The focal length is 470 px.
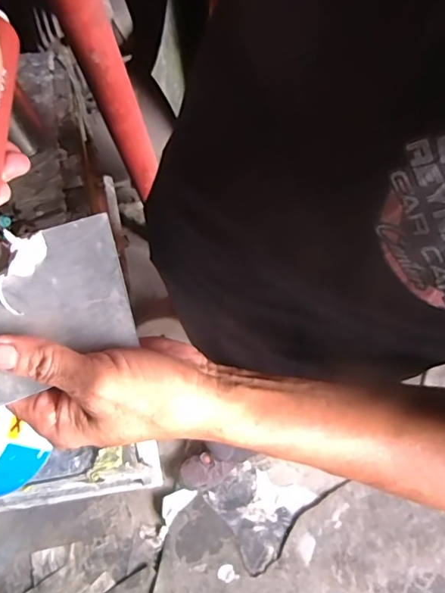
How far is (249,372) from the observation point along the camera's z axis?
1.001ft

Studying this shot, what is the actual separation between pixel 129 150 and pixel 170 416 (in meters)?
0.823

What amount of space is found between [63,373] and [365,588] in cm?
125.6

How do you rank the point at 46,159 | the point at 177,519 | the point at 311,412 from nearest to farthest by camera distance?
the point at 311,412
the point at 46,159
the point at 177,519

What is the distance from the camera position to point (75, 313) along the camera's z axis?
10.75 inches

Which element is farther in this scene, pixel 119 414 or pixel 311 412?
pixel 311 412

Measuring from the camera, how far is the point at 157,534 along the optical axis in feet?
3.841

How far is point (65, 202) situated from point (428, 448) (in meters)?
0.519

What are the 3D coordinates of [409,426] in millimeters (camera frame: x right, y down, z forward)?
(120, 86, 312)

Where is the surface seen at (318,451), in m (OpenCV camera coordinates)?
(0.059, 0.098, 0.294)

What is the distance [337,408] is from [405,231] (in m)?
0.133

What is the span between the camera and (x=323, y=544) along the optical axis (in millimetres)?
1207

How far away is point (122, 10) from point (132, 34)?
63mm

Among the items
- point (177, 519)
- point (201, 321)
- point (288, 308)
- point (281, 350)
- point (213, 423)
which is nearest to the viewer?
point (213, 423)

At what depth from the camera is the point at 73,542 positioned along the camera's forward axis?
114.9 cm

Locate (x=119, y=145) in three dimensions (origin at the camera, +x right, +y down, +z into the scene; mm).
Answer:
(-215, -304, 969)

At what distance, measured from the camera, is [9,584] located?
1.086m

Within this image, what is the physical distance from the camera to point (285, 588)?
1.149m

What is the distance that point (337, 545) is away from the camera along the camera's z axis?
1.210 metres

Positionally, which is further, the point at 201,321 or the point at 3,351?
the point at 201,321

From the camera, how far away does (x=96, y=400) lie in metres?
0.238

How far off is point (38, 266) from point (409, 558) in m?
1.354
